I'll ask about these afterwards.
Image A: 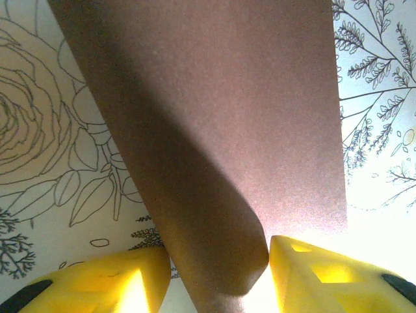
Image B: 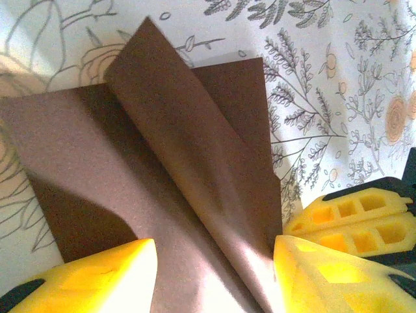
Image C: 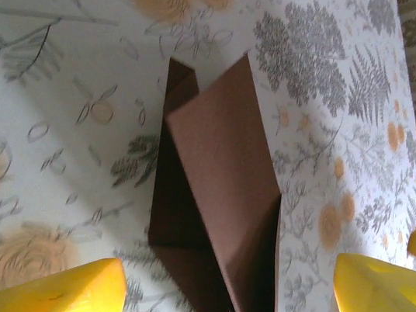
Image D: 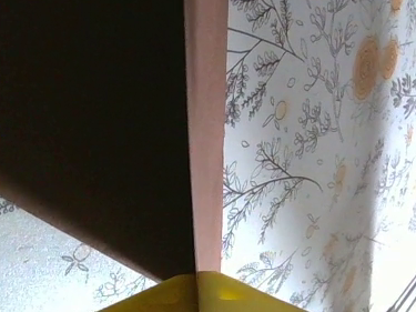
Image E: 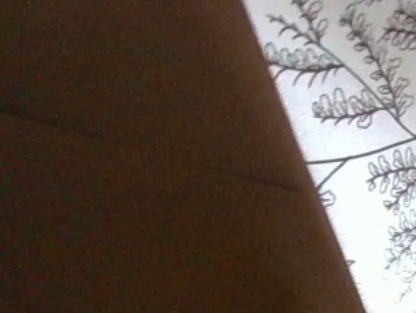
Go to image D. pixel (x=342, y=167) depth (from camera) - 27 cm
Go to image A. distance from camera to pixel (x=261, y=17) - 8 cm
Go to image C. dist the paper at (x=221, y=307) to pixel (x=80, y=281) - 11 cm
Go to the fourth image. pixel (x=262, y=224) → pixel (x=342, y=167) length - 9 cm
